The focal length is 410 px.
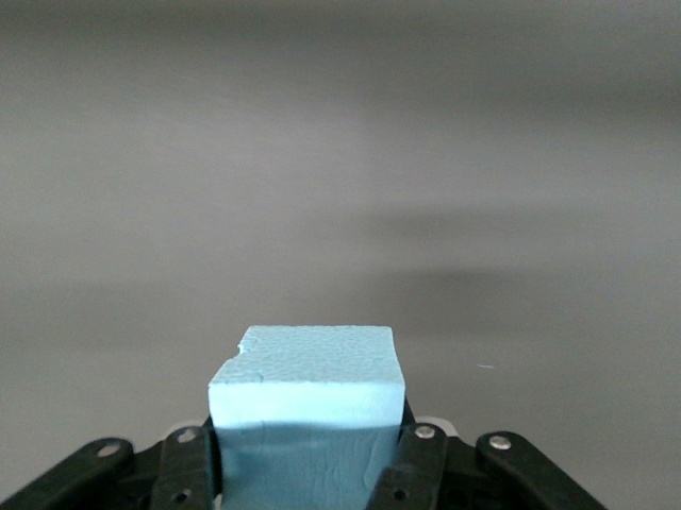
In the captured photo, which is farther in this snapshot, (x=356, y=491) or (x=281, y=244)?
(x=281, y=244)

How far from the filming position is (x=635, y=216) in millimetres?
420

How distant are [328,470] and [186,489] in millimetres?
44

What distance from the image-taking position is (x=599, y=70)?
387mm

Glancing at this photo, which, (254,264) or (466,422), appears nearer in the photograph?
(254,264)

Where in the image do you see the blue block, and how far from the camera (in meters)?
(306, 402), 0.116 meters

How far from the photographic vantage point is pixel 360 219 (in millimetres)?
419

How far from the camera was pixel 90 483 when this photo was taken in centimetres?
9.8

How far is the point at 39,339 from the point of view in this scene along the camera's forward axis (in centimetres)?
44.9

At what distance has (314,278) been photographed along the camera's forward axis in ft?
1.425

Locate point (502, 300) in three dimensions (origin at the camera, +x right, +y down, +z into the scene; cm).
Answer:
(17.1, 4.4, 44.1)

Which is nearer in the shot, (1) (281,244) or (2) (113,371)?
(1) (281,244)

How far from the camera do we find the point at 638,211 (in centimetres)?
41.9

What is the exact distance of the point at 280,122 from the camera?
39.6 centimetres

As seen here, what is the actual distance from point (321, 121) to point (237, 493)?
342 millimetres

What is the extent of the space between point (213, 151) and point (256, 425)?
340 mm

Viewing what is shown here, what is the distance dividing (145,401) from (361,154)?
366 millimetres

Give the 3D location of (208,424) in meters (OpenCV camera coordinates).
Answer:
(-0.042, 0.051, 0.126)
